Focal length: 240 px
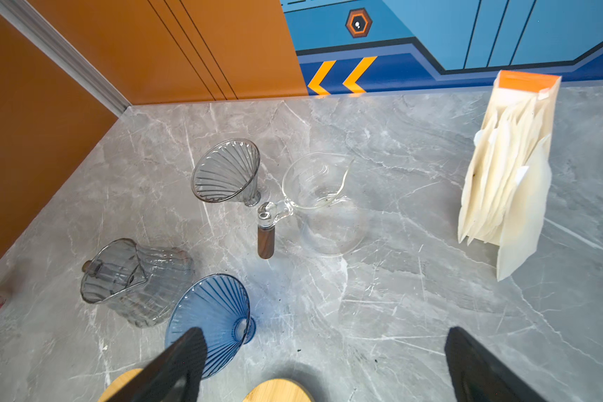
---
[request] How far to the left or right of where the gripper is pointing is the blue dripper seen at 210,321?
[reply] Left: 14.3 centimetres.
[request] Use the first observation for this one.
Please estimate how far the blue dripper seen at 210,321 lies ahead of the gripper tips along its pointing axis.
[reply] 13.9 centimetres.
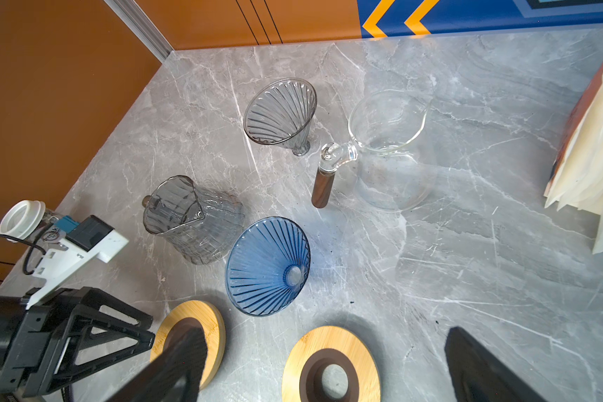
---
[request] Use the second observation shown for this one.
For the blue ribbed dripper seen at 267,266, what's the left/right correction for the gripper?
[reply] Left: 7.3 centimetres.
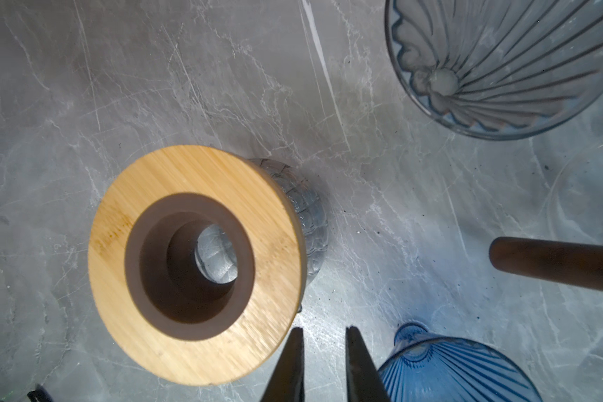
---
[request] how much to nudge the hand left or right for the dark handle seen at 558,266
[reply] Right: 12.3 centimetres.
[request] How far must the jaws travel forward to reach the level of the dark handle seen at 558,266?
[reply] 3.5 centimetres.
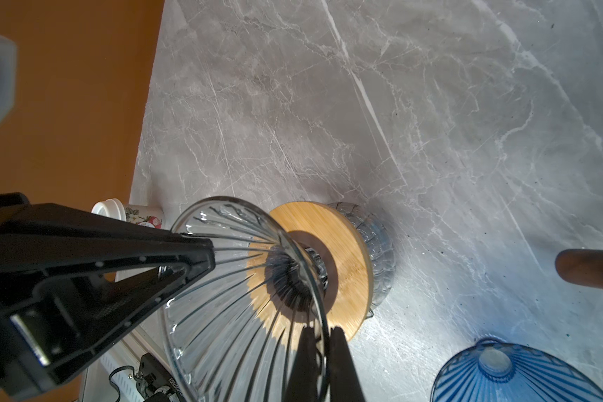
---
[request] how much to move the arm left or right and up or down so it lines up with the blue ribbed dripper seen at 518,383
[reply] Right: 15.1 centimetres, down: 11.5 centimetres.
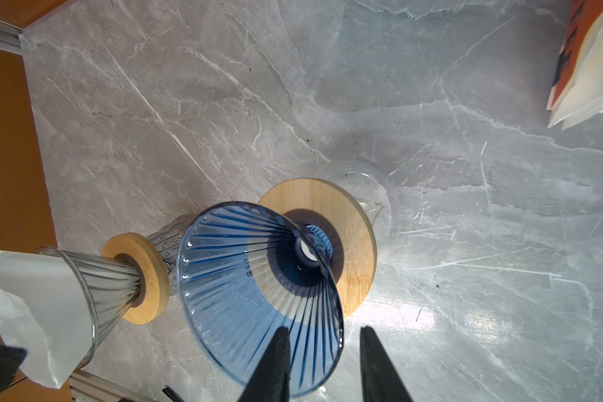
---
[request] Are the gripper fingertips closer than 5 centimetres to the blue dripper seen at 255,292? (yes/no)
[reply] No.
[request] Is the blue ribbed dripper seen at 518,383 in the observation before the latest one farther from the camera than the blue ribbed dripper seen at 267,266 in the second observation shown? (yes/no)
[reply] No.
